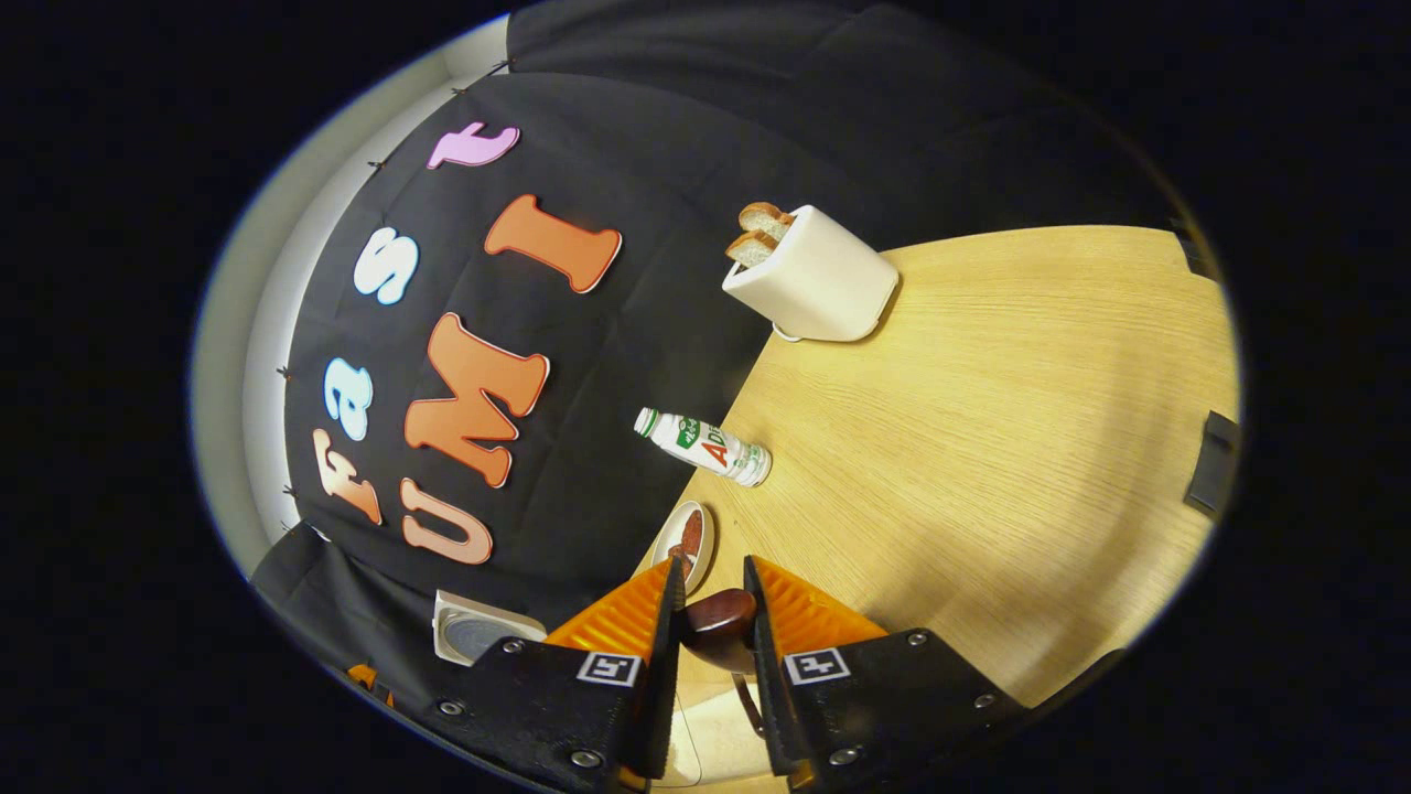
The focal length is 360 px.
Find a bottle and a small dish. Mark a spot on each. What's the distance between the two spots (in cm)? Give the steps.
Bottle: pixel (692, 439), depth ~ 39.5 cm
Small dish: pixel (674, 527), depth ~ 58.3 cm
Gap across the image ~ 20.3 cm
Depth gap = 58.3 - 39.5 = 18.8 cm
Distance = sqrt(gap across the image**2 + depth gap**2) = sqrt(20.3**2 + 18.8**2) = 27.7 cm
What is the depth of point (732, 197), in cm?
66.2
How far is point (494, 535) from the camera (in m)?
0.775
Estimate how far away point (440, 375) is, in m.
0.629
